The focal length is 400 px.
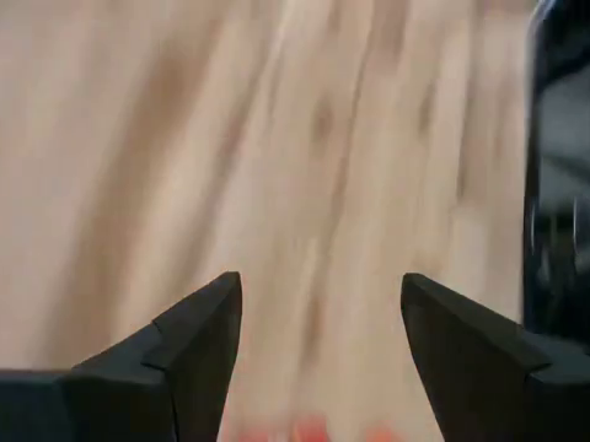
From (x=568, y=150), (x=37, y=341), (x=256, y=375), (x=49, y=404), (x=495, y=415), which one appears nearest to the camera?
(x=49, y=404)

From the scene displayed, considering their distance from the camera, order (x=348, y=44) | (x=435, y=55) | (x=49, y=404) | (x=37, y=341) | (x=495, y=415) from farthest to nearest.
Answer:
(x=435, y=55), (x=348, y=44), (x=37, y=341), (x=495, y=415), (x=49, y=404)

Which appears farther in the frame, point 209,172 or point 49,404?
point 209,172

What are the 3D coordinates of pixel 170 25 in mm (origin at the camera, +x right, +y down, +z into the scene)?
(-100, -157, 317)

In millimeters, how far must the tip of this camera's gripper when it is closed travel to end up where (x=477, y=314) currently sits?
41

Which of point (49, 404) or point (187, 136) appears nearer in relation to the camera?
point (49, 404)

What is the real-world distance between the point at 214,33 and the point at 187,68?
43mm

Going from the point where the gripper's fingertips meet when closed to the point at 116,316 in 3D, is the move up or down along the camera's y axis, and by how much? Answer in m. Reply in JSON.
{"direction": "down", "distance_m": 0.042}

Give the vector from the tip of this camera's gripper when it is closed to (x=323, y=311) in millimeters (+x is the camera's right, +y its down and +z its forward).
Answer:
(14, 51, 206)

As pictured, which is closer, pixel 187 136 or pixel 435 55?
pixel 187 136

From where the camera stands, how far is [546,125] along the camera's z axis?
0.478 meters

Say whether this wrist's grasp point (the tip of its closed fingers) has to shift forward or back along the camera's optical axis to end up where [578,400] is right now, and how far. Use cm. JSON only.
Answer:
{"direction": "back", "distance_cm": 5.8}

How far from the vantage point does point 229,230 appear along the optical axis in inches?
11.79

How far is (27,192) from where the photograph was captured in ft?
0.828

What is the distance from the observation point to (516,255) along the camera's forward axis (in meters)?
0.411

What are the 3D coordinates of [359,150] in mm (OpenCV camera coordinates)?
(58, -64, 363)

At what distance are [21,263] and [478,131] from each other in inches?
16.93

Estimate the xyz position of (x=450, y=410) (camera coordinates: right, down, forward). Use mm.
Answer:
(32, 39, 82)

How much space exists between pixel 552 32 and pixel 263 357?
562mm

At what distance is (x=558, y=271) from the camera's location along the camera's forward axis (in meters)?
0.420

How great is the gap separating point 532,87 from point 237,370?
1.551 ft

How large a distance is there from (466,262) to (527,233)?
0.315ft

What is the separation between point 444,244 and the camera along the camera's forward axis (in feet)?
1.239

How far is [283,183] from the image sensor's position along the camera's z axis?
1.069 ft

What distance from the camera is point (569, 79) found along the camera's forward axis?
1.716ft

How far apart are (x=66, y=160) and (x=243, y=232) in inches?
5.16

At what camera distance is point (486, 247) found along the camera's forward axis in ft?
1.302
